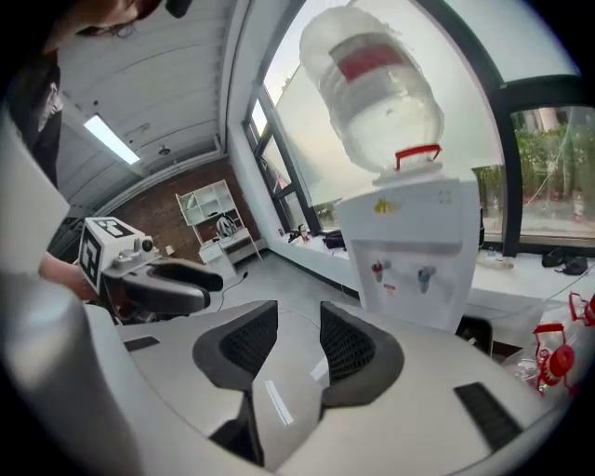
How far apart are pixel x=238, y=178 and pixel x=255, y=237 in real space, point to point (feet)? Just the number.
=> 4.4
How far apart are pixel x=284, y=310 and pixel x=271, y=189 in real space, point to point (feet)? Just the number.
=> 6.1
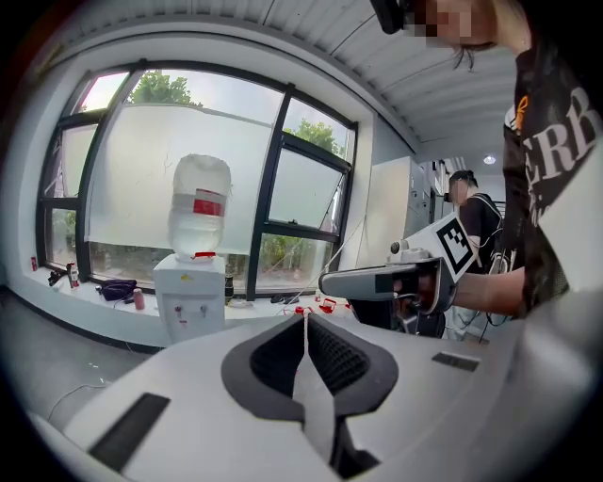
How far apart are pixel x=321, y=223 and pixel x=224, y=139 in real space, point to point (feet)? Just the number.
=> 4.2
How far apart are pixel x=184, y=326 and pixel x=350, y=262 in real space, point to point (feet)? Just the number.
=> 4.9
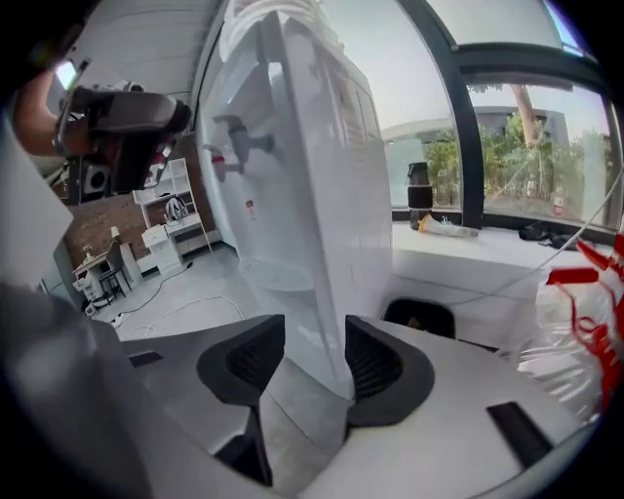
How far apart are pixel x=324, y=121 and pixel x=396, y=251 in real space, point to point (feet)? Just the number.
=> 1.2
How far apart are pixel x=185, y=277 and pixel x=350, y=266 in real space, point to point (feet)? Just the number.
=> 6.9
